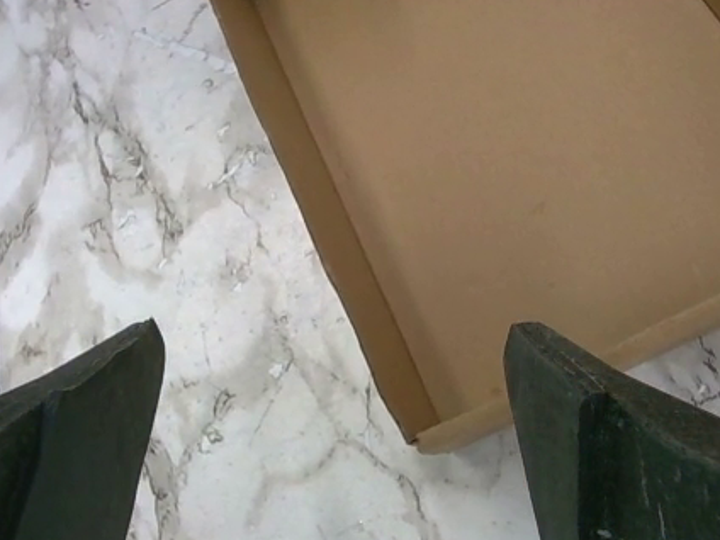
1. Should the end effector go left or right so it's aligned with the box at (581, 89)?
right
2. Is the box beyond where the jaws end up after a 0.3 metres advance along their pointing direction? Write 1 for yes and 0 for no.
0
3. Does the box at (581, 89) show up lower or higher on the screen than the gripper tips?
higher
